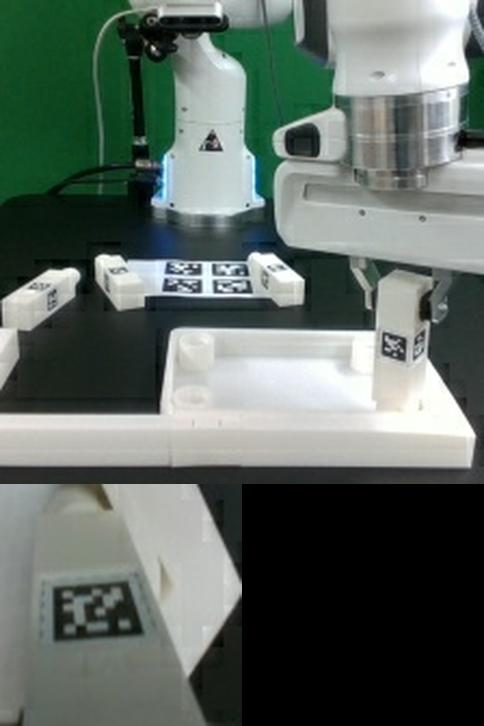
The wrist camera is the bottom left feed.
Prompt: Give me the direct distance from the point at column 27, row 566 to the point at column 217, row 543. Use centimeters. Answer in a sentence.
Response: In the real scene, the point at column 27, row 566 and the point at column 217, row 543 are separated by 7.8 cm, point to point.

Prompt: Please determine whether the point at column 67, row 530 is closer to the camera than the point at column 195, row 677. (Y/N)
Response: Y

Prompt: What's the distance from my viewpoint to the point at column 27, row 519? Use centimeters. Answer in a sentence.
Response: In camera coordinates, the point at column 27, row 519 has a depth of 17.2 cm.

